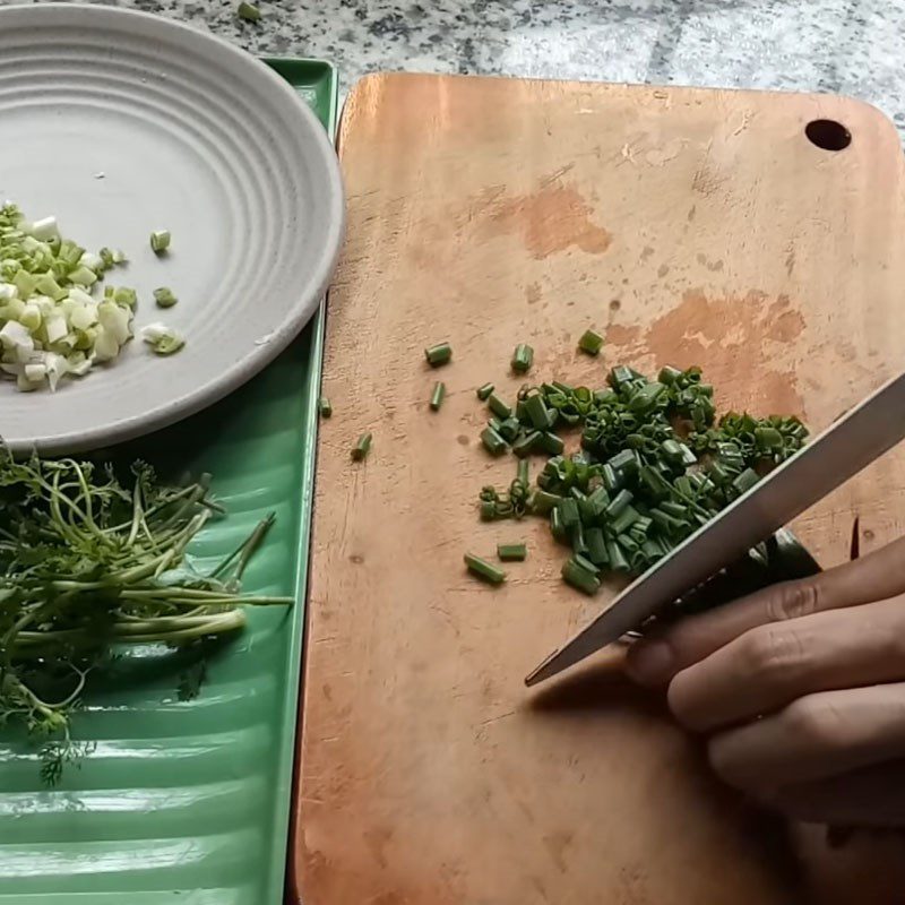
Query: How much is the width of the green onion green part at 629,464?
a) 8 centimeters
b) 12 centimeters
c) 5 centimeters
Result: b
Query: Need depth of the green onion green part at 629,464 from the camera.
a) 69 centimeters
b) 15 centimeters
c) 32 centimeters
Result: a
